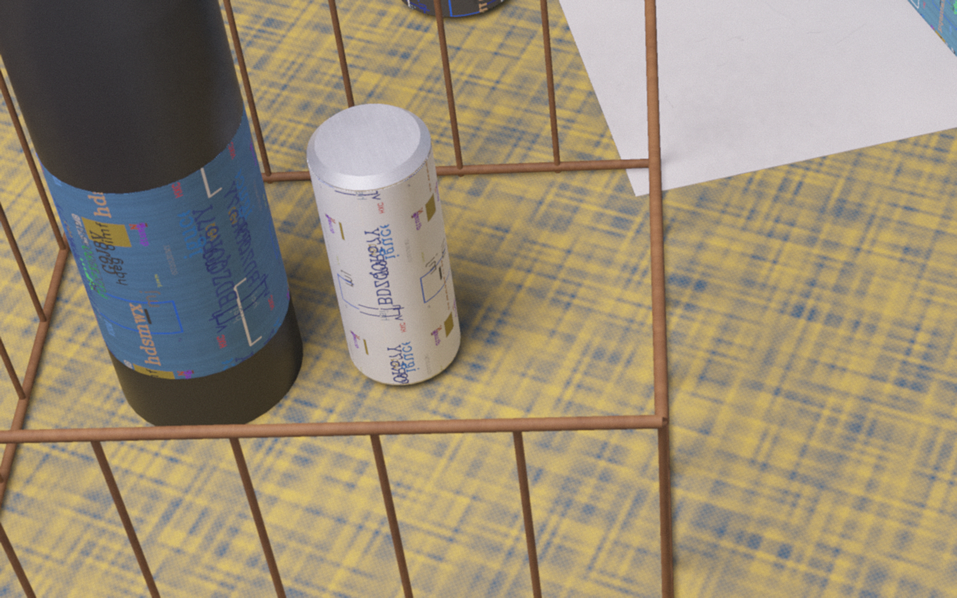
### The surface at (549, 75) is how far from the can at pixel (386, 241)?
15.9 cm

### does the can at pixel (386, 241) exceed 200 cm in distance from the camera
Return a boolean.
False

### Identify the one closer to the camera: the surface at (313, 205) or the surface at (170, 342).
The surface at (170, 342)

